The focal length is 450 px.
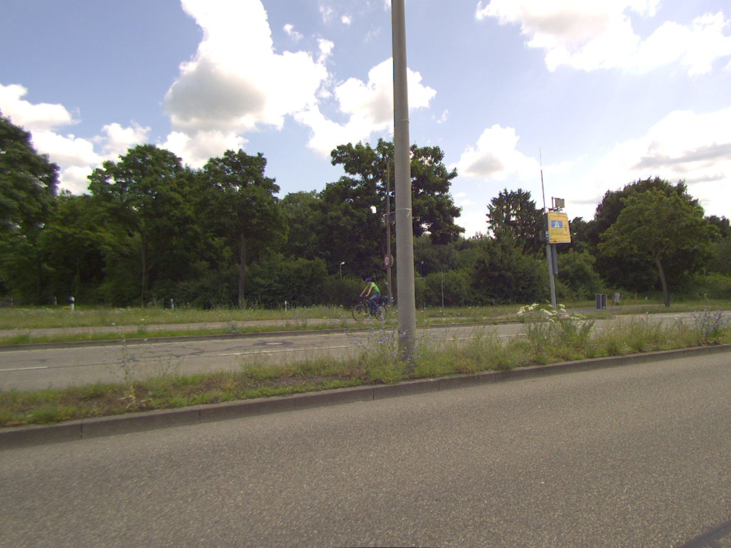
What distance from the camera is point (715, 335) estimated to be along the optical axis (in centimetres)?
974

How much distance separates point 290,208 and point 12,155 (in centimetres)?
2498

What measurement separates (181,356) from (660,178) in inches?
1993

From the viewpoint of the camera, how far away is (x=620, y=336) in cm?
832

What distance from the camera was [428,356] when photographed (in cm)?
667

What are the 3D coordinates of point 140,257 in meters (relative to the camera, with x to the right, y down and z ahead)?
(-21.23, -1.48, 43.86)

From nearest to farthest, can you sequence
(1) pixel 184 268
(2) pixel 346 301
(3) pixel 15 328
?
(3) pixel 15 328
(2) pixel 346 301
(1) pixel 184 268

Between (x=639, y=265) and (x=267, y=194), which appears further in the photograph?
(x=639, y=265)

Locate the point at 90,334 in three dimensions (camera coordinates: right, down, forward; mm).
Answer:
(-7242, 1555, 12309)

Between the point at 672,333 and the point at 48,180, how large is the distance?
39.8 m

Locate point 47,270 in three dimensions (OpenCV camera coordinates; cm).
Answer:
(-3887, -42, 5747)

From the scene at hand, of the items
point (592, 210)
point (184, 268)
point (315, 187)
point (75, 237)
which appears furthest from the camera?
point (315, 187)

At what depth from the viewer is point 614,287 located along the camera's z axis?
1648 inches

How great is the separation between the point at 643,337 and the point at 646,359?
1102 millimetres

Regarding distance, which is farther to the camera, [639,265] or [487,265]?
[639,265]

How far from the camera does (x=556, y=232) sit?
2101cm

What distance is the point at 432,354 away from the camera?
677 cm

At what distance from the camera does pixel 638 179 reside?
4491 cm

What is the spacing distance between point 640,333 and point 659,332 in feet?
3.53

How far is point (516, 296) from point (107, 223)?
37.3 m

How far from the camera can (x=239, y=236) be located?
35.2m

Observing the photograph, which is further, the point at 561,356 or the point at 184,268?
the point at 184,268

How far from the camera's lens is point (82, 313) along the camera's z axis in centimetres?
1758
